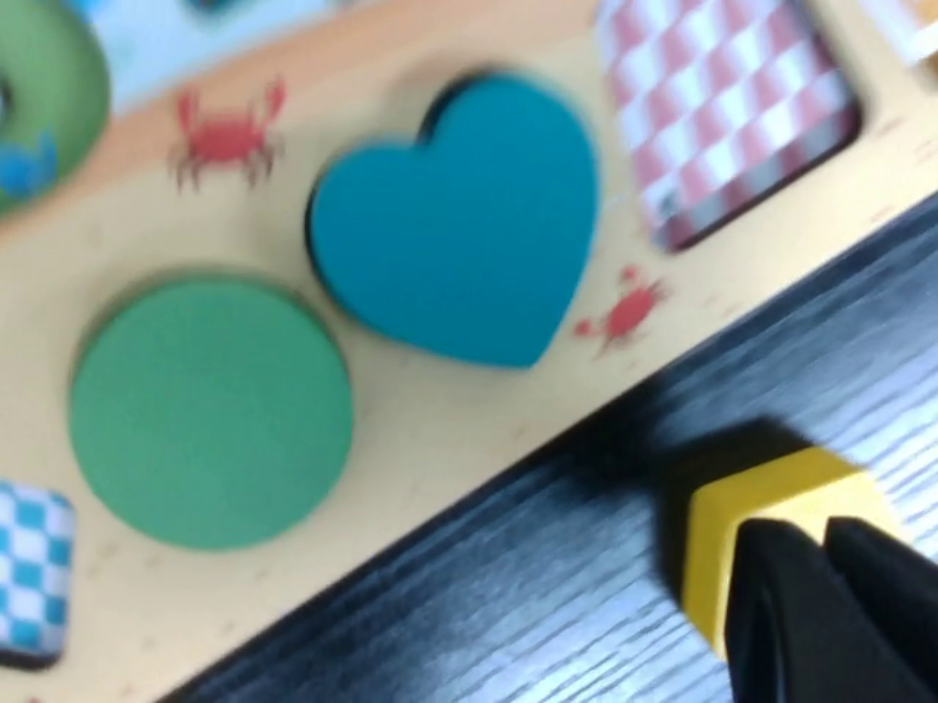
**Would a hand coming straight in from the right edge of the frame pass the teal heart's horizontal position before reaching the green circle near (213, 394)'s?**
yes

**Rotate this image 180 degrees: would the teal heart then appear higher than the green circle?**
no

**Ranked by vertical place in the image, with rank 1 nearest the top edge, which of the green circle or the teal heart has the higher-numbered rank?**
the green circle

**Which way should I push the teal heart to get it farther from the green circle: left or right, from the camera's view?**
right

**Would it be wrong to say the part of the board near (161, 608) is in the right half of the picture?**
yes

